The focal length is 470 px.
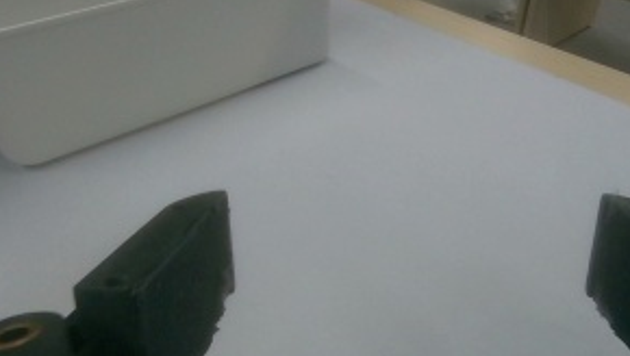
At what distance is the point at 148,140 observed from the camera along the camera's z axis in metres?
0.359

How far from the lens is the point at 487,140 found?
0.330 meters

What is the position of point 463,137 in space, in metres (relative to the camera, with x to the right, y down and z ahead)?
(0.109, -0.029, 0.334)

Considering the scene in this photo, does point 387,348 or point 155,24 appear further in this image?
point 155,24

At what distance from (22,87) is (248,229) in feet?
0.540

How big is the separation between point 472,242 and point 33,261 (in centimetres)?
24.4

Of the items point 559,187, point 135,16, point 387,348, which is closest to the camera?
point 387,348

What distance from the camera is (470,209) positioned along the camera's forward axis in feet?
0.913

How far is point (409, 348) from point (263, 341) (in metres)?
0.068

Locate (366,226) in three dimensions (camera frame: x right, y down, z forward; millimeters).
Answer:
(31, 29, 276)

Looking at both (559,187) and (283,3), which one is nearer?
(559,187)

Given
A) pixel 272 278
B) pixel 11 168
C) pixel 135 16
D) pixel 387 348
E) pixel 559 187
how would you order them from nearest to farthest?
pixel 387 348, pixel 272 278, pixel 559 187, pixel 135 16, pixel 11 168

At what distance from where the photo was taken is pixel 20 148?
0.329m

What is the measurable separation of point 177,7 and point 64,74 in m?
0.083

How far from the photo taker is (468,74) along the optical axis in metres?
0.403

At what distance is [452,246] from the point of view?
0.846 ft

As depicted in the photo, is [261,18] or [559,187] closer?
[559,187]

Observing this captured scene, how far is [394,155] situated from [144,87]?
0.182 m

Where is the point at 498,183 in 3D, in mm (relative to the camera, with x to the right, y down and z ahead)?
(119, 4, 294)

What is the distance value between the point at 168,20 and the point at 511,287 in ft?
0.902

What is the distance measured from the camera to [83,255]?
0.907 ft

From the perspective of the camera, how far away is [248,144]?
34.6 centimetres

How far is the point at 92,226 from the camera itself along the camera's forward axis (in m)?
0.293
